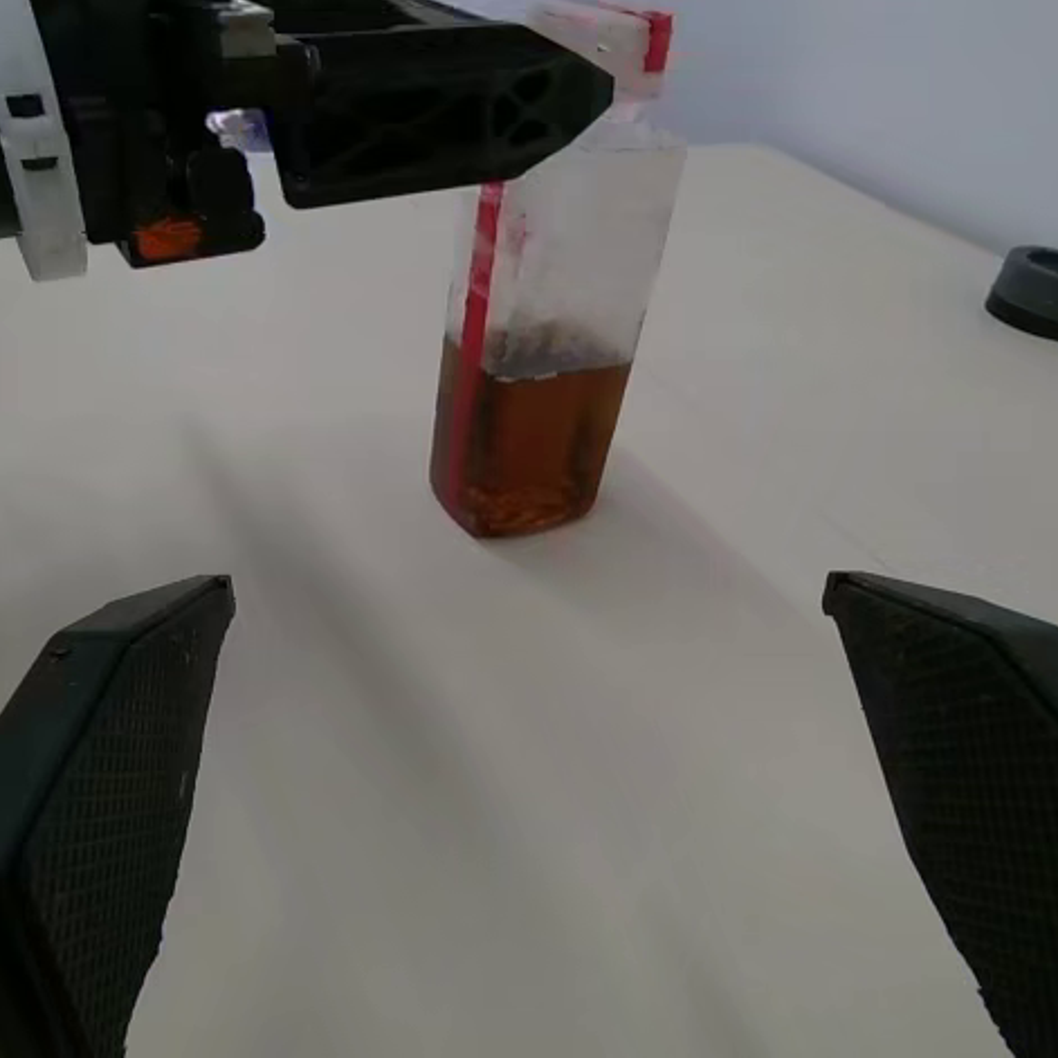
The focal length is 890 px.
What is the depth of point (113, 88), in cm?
15.0
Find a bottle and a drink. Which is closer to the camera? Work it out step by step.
Bottle: at (551, 293), depth ≈ 25.7 cm
Drink: at (522, 441), depth ≈ 28.6 cm
Compare the depths: 25.7 < 28.6
Closer to the camera: bottle
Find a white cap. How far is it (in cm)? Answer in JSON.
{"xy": [625, 41], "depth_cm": 20.6}
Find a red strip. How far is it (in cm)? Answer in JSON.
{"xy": [457, 427], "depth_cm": 29.0}
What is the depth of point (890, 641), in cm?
8.9
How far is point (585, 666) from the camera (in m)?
0.260
